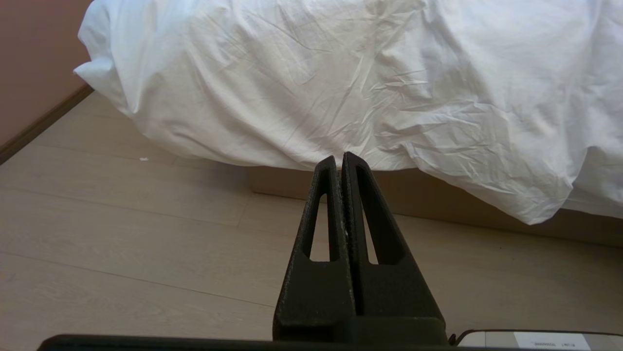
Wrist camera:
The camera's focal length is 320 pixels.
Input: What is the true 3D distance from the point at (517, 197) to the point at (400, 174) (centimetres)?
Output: 32.1
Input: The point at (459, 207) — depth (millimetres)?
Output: 862
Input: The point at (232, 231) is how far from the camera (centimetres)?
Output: 90.1
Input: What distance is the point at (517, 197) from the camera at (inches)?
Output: 20.2
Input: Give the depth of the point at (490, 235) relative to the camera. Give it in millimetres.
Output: 890
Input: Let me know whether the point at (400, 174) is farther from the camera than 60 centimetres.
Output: Yes.
